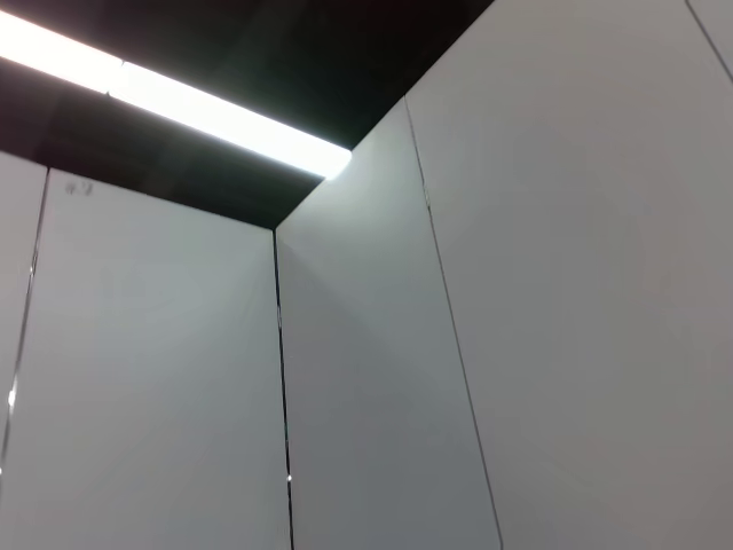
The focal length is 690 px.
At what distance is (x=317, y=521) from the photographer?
98.4 centimetres

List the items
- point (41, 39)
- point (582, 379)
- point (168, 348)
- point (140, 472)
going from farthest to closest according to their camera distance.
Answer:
point (41, 39), point (168, 348), point (140, 472), point (582, 379)

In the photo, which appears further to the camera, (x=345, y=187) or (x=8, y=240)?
(x=345, y=187)

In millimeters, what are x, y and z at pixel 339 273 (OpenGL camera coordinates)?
(-56, 5, -1108)

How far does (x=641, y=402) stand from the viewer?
626 millimetres

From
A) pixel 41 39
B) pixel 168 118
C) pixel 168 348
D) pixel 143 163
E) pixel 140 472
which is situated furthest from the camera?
pixel 143 163

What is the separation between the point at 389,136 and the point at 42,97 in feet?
8.259

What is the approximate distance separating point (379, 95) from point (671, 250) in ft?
9.783

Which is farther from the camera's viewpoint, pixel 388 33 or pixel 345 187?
pixel 388 33

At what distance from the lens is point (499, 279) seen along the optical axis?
80.8 cm

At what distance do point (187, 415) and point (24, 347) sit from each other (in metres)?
0.239

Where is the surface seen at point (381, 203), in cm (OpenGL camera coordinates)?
(1.2, 11.2, -105.9)

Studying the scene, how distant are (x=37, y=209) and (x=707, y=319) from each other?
0.931 meters

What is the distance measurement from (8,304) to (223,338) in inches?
12.51

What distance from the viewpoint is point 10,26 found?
251.4 cm

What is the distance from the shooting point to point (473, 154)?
2.969 ft

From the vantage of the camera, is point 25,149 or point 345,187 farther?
point 25,149

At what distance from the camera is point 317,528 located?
98.0 centimetres

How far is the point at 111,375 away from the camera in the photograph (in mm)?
992

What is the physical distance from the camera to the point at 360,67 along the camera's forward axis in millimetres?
3322

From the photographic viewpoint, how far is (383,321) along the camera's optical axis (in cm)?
97.9

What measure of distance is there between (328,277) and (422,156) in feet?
0.866

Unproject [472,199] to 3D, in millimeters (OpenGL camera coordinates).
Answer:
(125, 98, -884)
